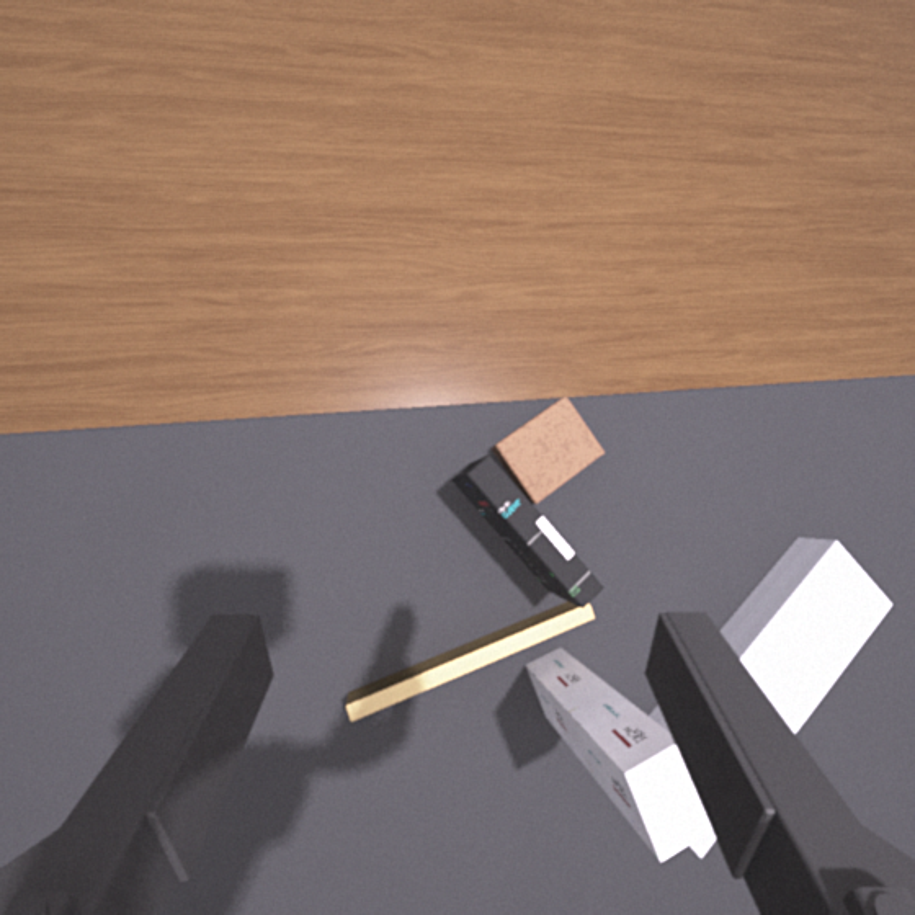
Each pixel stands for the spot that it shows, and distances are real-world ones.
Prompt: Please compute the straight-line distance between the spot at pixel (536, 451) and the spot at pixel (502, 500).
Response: 0.067 metres

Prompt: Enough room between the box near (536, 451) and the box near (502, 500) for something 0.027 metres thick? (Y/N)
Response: N

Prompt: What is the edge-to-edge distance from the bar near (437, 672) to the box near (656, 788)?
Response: 0.017 metres

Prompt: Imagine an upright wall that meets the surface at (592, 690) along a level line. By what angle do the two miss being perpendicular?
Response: 90°

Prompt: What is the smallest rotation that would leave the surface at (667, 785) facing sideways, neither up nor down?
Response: 90°

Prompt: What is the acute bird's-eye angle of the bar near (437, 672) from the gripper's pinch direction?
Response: 19°

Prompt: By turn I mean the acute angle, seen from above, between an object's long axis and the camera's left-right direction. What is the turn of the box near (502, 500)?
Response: 48°

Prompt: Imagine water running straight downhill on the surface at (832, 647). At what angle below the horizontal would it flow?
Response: 0°

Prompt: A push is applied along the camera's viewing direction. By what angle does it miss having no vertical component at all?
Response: 79°

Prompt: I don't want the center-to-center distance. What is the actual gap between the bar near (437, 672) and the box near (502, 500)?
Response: 0.012 metres

